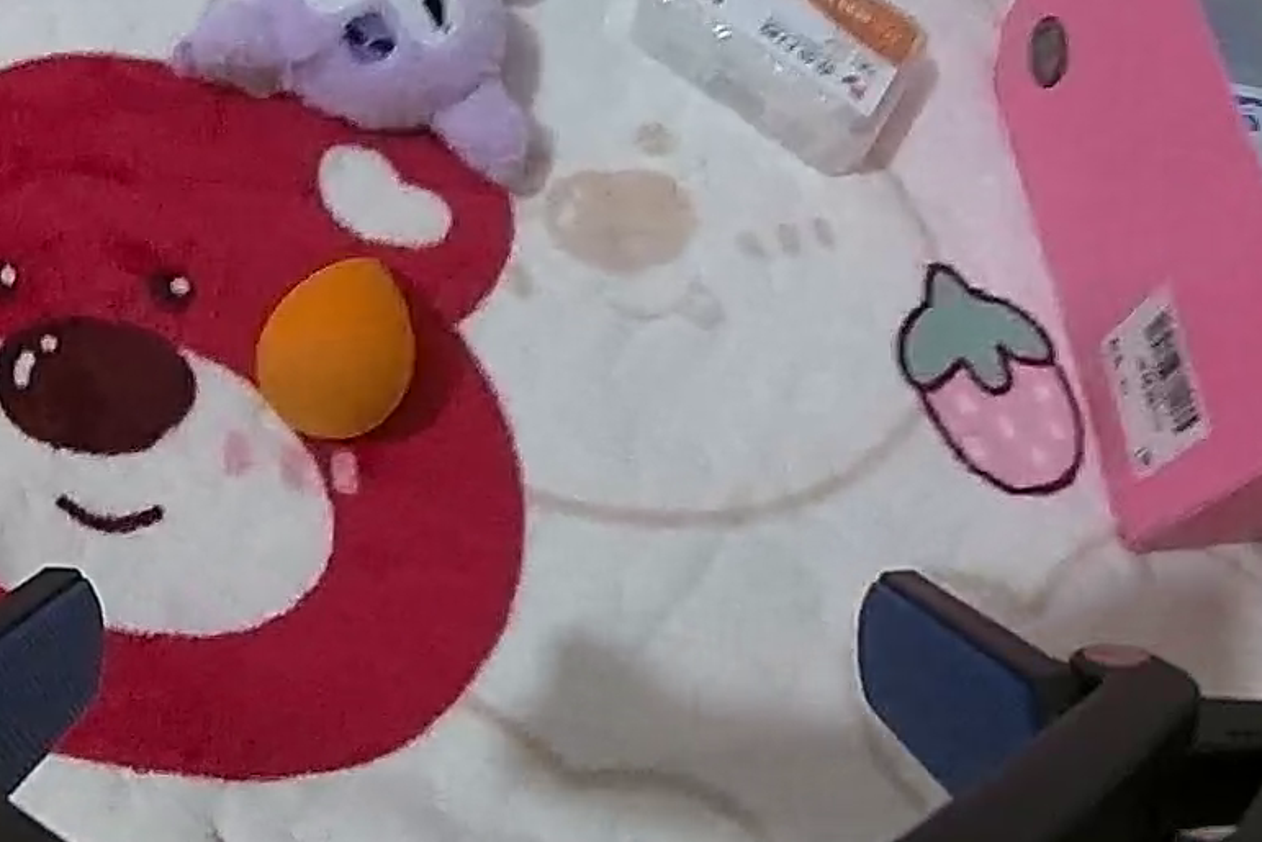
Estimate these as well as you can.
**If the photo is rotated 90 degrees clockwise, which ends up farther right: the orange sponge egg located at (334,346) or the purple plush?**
the purple plush

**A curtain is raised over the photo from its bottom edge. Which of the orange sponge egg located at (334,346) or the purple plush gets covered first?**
the orange sponge egg

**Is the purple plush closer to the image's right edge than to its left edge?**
no

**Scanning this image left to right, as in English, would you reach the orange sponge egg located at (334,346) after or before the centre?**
before

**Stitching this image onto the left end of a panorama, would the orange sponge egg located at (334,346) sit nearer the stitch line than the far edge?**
no

